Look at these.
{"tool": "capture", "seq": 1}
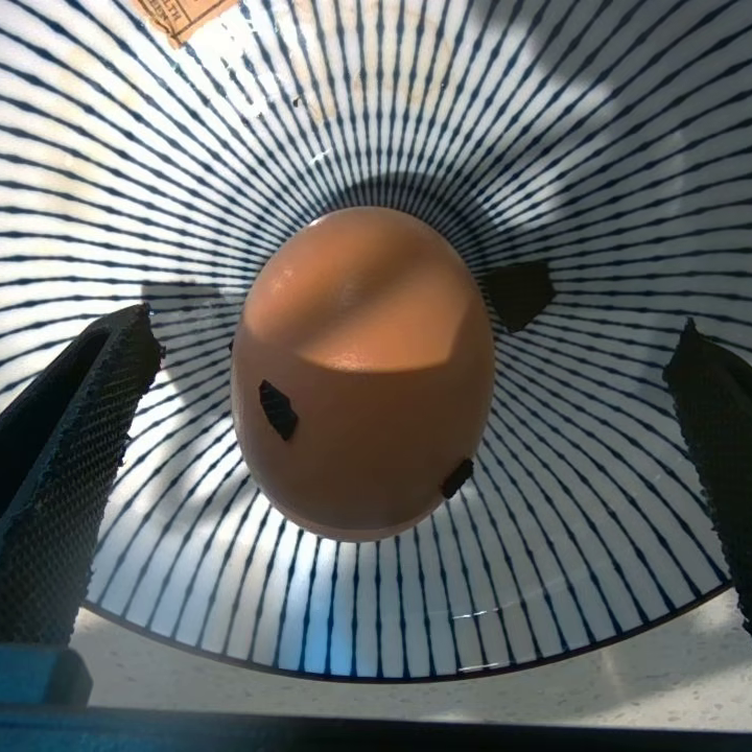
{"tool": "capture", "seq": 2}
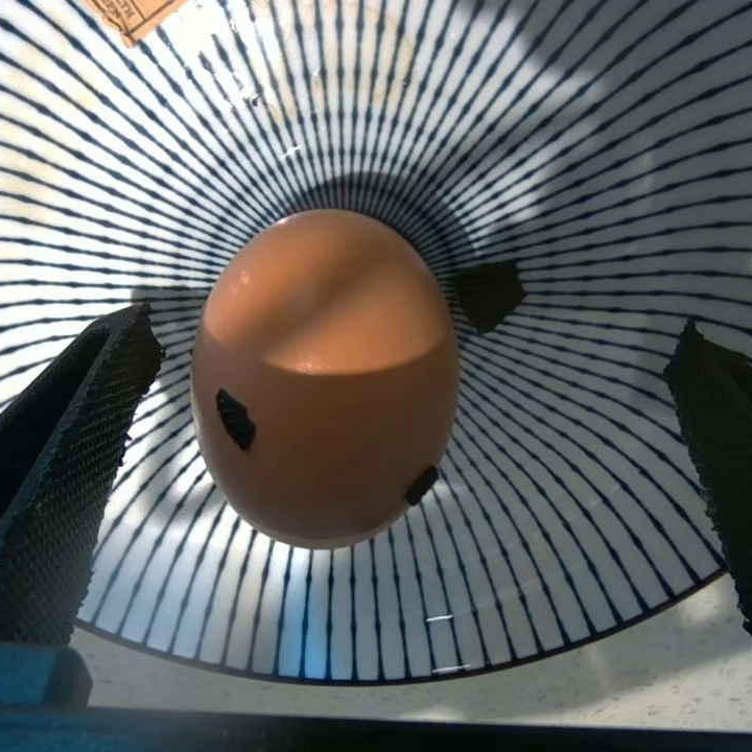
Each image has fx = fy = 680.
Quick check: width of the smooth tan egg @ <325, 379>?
about 41 millimetres

